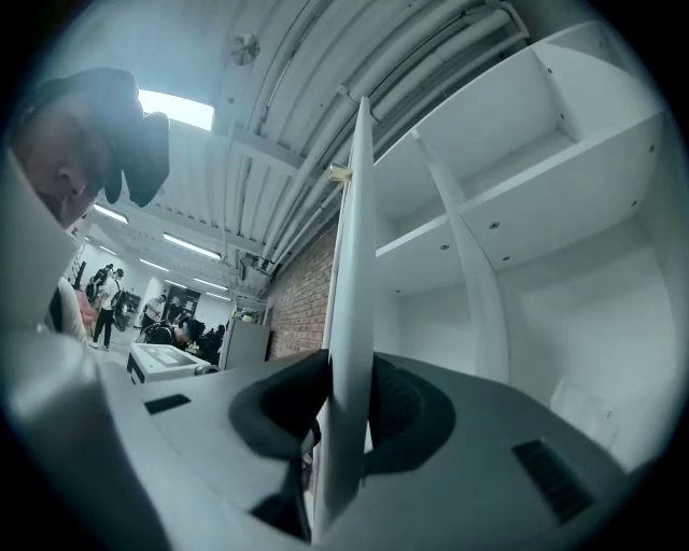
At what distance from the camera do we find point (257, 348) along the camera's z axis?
1.815 meters

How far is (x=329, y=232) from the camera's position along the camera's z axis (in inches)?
53.81

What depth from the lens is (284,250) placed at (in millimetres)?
2043

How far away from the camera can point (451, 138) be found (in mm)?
290

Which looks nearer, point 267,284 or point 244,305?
point 244,305

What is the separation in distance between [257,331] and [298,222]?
146.3 cm

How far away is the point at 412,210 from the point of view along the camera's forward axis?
0.537 meters

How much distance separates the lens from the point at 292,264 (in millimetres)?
2244

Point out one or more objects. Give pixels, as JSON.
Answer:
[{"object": "white cabinet door", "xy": [354, 216]}]

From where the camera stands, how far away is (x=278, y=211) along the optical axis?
78.15 inches

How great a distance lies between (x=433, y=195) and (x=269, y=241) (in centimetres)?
189.4

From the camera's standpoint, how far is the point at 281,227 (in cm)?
181.7

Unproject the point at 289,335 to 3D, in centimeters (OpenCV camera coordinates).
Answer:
(-52.5, 60.9, 147.2)

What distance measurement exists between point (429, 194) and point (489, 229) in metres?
0.360

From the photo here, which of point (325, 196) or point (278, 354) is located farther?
point (278, 354)

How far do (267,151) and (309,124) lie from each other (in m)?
0.411

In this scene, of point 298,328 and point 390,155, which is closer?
point 390,155

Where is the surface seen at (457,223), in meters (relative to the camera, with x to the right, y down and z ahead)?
(0.129, -0.056, 0.158)
